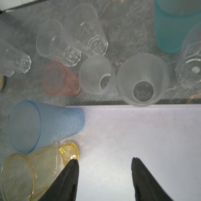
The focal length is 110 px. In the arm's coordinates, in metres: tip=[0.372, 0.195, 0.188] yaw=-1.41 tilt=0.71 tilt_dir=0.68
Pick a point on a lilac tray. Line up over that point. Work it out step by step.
Lilac tray: pixel (164, 139)
Where the gripper would land: (133, 133)
Gap right in the picture ≈ 0.063 m
Gap up in the picture ≈ -0.008 m
Picture right, in the arm's axes = (cos(yaw), sin(yaw)) = (cos(-1.41), sin(-1.41)) = (0.160, -0.987)
Picture up, in the arm's axes = (-sin(yaw), cos(yaw)) = (0.987, 0.160)
Move = gap right · picture right + gap up · picture up = 0.063 · (0.160, -0.987) + (-0.008) · (0.987, 0.160) = (0.002, -0.063) m
New position = tip + move = (0.372, 0.195) + (0.002, -0.063) = (0.374, 0.132) m
Length of the move = √(0.002² + (-0.063)²) = 0.063 m
Lined up already (within 0.02 m)? 0.063 ≥ 0.02, so no
